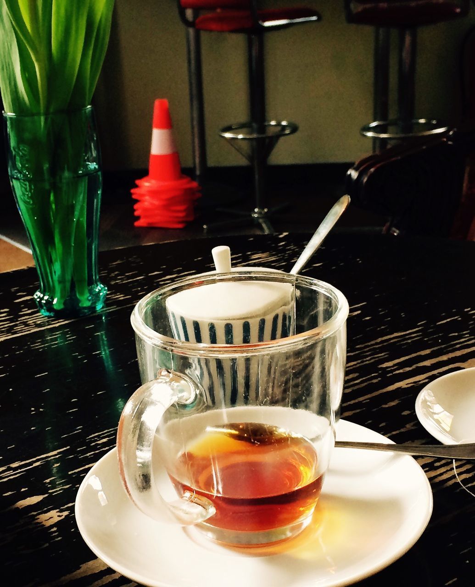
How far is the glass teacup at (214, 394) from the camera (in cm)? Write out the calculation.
Edge pixels: (235, 268), (235, 547)
True size across the line of sight ~ 13.7 cm
Apparent size = 547 - 268 = 279 px
Focal length ~ 710 px
Distance from the camera = focal length * true size / apparent size = 710 * 13.7 / 279 = 34.9 cm
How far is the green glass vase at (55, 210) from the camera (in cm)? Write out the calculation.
Edge pixels: (49, 115), (69, 316)
True size across the line of sight ~ 19.2 cm
Apparent size = sqrt((69 - 49)**2 + (316 - 115)**2) = 202 px
Distance from the camera = focal length * true size / apparent size = 710 * 19.2 / 202 = 67.5 cm
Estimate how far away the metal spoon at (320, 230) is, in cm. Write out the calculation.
Edge pixels: (347, 195), (293, 275)
True size across the line of sight ~ 8.0 cm
Apparent size = sqrt((347 - 293)**2 + (275 - 195)**2) = 97 px
Distance from the camera = focal length * true size / apparent size = 710 * 8.0 / 97 = 58.6 cm
